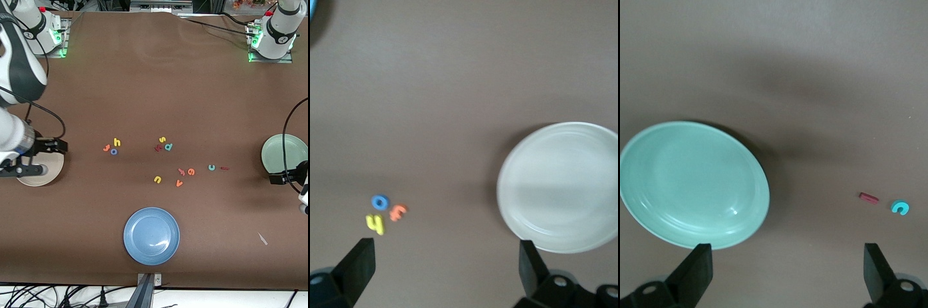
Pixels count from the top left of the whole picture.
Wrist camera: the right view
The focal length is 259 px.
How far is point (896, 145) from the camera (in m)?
0.347
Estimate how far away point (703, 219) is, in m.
0.380
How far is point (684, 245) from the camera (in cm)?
37.0
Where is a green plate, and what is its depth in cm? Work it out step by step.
Pixel: (690, 181)
Edges: (622, 150), (763, 221)
Apparent size = √((763 - 622)² + (221 - 150)²) = 158 px
Real size ≈ 19.8 cm
Distance = focal length × real size / apparent size = 259 × 19.8 / 158 = 32.5 cm
